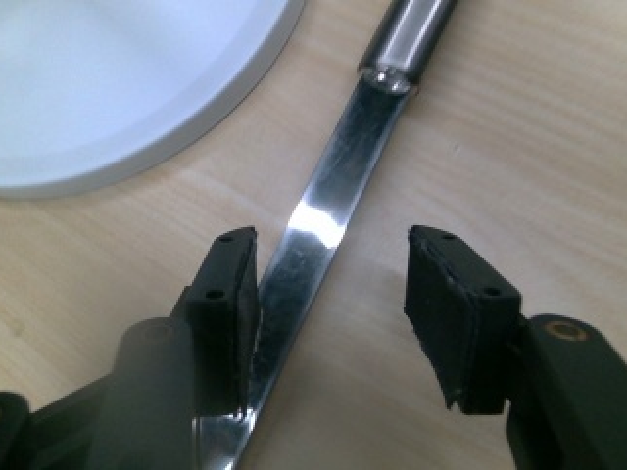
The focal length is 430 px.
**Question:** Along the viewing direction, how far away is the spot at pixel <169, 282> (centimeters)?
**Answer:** 14.2

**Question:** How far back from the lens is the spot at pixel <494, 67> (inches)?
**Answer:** 5.8

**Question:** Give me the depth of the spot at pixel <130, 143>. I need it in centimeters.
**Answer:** 14.3

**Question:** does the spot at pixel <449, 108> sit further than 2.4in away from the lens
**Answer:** Yep

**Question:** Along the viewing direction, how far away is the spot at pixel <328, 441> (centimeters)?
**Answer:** 12.5

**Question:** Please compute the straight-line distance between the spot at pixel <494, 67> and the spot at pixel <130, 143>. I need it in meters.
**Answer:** 0.127

